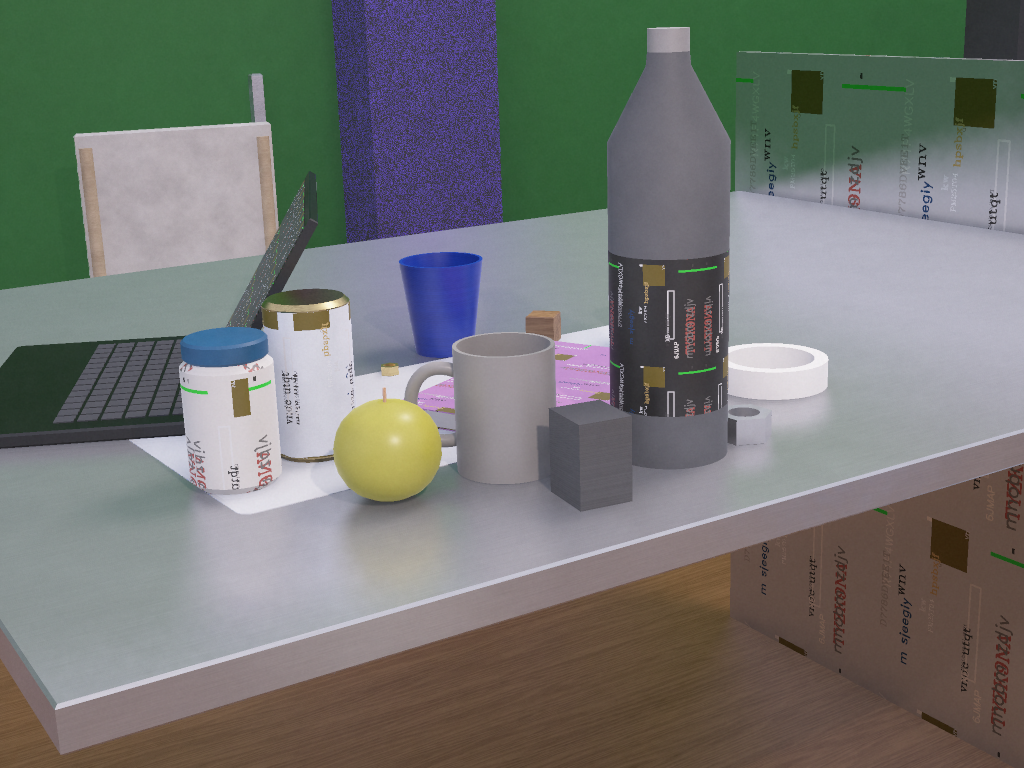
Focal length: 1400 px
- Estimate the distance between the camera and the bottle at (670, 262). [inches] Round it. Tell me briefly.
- Close to 39 inches.
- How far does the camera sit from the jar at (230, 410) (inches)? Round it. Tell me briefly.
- The jar at (230, 410) sits about 38 inches away.
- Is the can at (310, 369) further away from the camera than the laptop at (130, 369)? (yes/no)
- no
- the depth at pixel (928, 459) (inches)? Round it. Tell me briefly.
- About 41 inches.
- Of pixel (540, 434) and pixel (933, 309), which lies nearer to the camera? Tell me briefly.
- Pretty sure it's pixel (540, 434).
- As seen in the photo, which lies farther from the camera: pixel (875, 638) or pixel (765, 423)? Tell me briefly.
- It would be pixel (875, 638).
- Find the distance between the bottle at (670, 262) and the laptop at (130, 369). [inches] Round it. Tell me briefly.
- Estimated: 22 inches.
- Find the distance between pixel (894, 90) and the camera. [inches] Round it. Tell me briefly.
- That's 80 inches.
